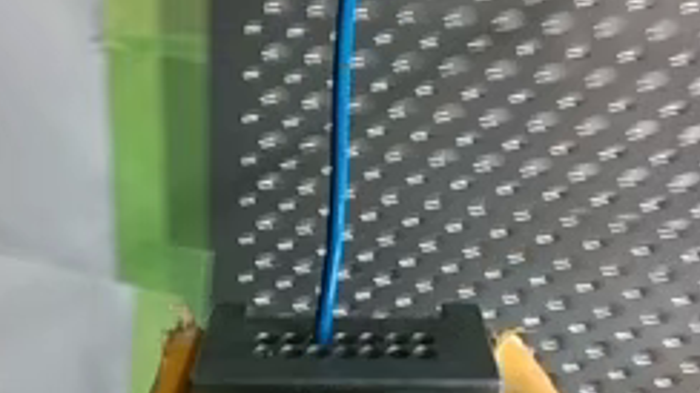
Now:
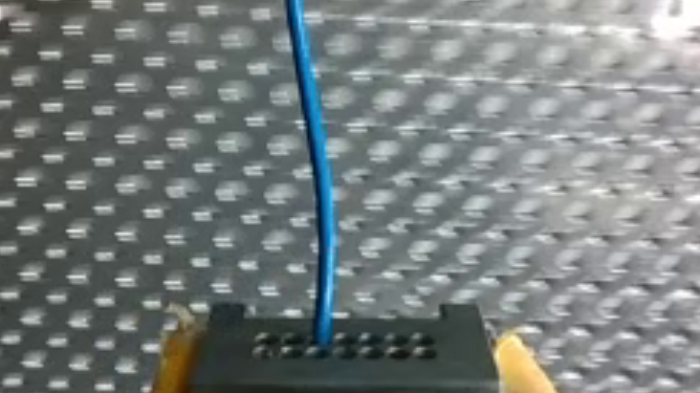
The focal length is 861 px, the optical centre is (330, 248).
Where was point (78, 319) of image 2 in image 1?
[607, 266]
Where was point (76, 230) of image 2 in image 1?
[623, 179]
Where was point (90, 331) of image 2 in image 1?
[618, 277]
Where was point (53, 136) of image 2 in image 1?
[620, 85]
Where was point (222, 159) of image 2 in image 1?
out of view
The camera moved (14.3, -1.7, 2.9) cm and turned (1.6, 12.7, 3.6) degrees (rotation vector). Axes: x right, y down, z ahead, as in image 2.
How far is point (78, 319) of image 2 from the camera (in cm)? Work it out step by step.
Same point in image 1: (607, 266)
Lens distortion: small
Corrected for the turn = (607, 266) rotated by (-1.6, -12.7, -3.6) degrees = (409, 278)
Disparity in x = 409 − 78 = 331 px
Pixels from centre = 409 − 330 = 79 px
Depth = (focal length × move right − pixels from centre × move ahead) / disparity = (861 × 14.3 − 79 × 2.9) / 331 = (12312.3 − 229.1) / 331 = 12083.2 / 331 = 36.5 cm
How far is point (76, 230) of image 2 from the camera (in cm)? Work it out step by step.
Same point in image 1: (623, 179)
Lens distortion: small
Corrected for the turn = (623, 179) rotated by (-1.6, -12.7, -3.6) degrees = (418, 194)
Disparity in x = 418 − 76 = 342 px
Pixels from centre = 418 − 330 = 88 px
Depth = (focal length × move right − pixels from centre × move ahead) / disparity = (861 × 14.3 − 88 × 2.9) / 342 = (12312.3 − 255.2) / 342 = 12057.1 / 342 = 35.3 cm
